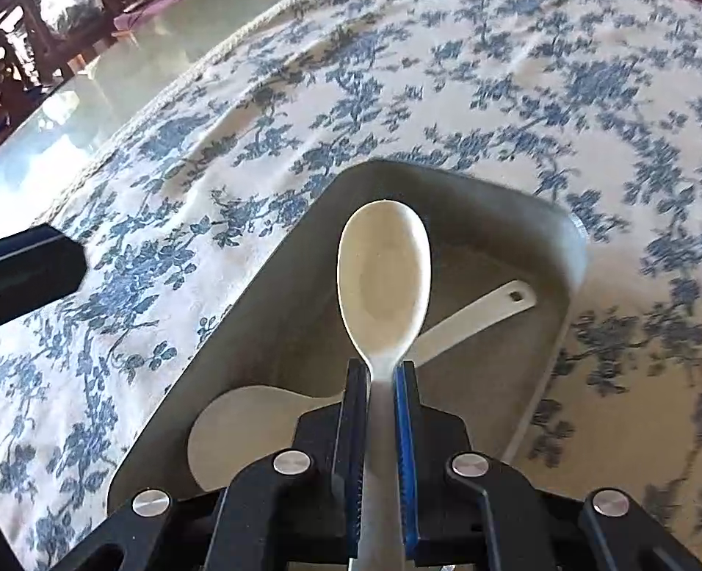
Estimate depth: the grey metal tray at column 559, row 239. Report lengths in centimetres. 18
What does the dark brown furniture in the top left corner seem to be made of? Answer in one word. Wood
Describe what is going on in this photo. A black gripper is holding a pale spoon upright over a grey tray. Another pale utensil lies in the tray, which sits on a white covering with a blue floral pattern.
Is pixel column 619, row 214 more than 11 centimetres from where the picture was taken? Yes.
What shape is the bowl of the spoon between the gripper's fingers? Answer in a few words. A long oval
